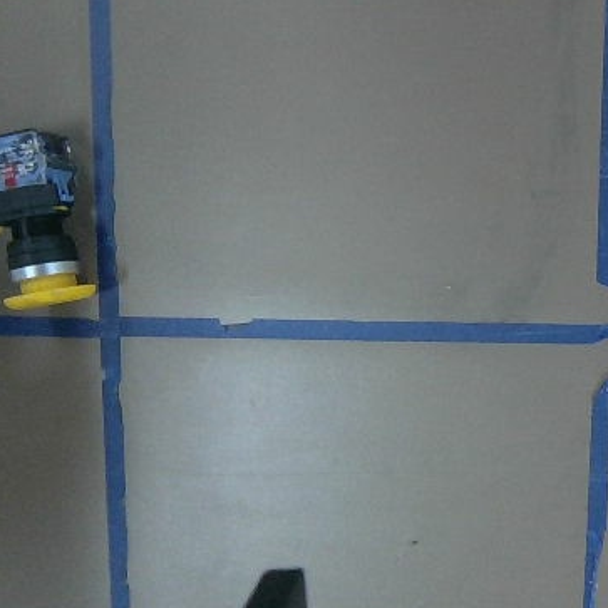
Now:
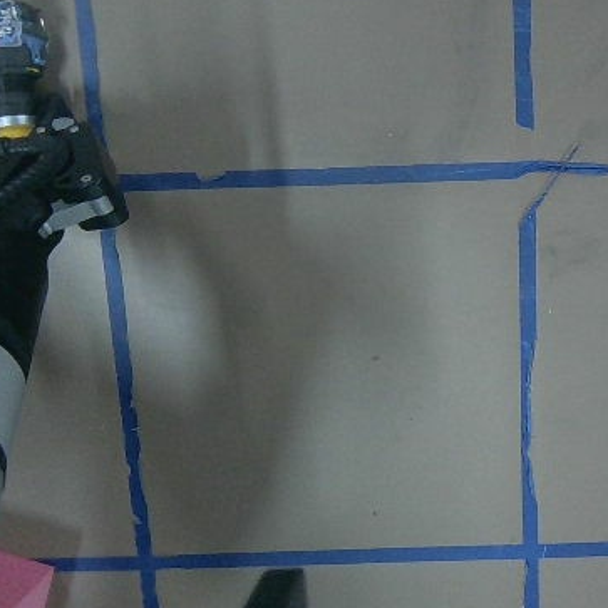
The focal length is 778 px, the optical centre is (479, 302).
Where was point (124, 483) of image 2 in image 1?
out of view
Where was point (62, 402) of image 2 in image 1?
[43, 574]
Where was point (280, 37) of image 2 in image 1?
[328, 171]
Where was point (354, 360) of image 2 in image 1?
[389, 544]
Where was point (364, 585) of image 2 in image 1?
out of view
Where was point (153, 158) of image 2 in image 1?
[170, 300]
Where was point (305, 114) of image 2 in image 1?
[351, 259]
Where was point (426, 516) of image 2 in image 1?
out of view
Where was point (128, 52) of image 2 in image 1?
[150, 179]
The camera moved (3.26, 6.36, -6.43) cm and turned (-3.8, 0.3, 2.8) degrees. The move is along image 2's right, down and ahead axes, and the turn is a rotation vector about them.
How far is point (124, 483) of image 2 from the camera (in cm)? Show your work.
Same point in image 1: out of view, so can't triangulate
Depth ≈ 47.9 cm
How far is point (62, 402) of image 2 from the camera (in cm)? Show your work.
Same point in image 1: (43, 574)
Lens distortion: small
Without the rotation = (43, 574) rotated by (3.8, -0.3, -2.8) degrees = (59, 539)
Shift in y = 539 - 402 = 137 px
Pixels from centre = 539 - 302 = 237 px
Depth = (focal length * move down - pixels from centre * move ahead) / shift = (778 * 6.36 - 237 * (-6.43)) / 137 = (4948.08 - (-1523.91)) / 137 = 6471.99 / 137 = 47.2 cm
